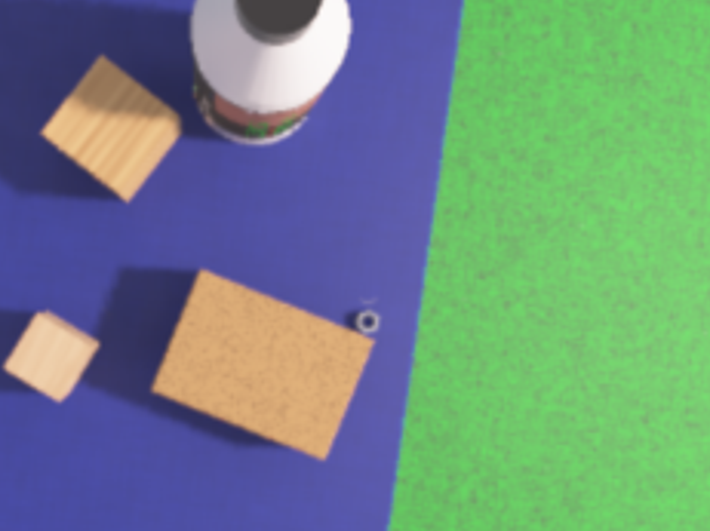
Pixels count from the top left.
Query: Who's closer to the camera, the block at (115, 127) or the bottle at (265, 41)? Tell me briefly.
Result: The bottle is nearer the lens.
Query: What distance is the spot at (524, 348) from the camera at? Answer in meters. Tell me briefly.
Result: 1.316 metres from the camera.
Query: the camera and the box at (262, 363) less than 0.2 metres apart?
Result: No
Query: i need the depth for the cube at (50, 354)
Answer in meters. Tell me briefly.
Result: 0.387 metres from the camera.
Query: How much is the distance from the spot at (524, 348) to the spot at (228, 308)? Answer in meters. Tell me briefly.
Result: The distance is about 0.969 metres.
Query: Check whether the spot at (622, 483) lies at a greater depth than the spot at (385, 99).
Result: Yes
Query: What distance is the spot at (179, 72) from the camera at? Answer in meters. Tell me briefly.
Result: About 0.429 metres from the camera.
